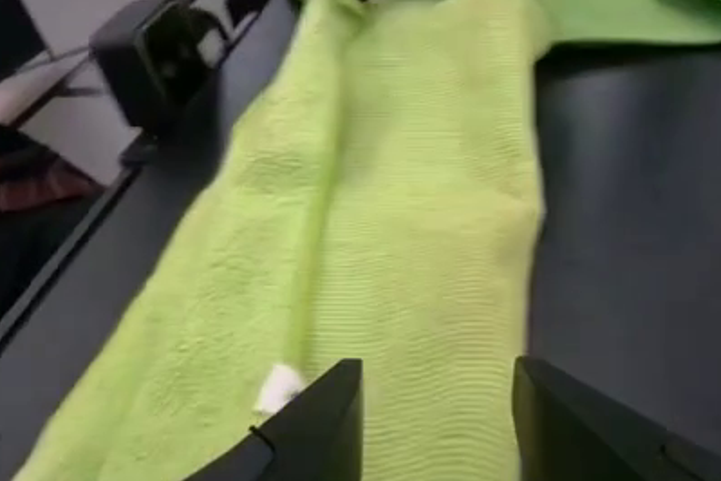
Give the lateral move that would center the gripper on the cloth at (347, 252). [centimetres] 2.3 centimetres left, roughly.
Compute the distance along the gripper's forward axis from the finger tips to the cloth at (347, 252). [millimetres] That'd be 107 millimetres.
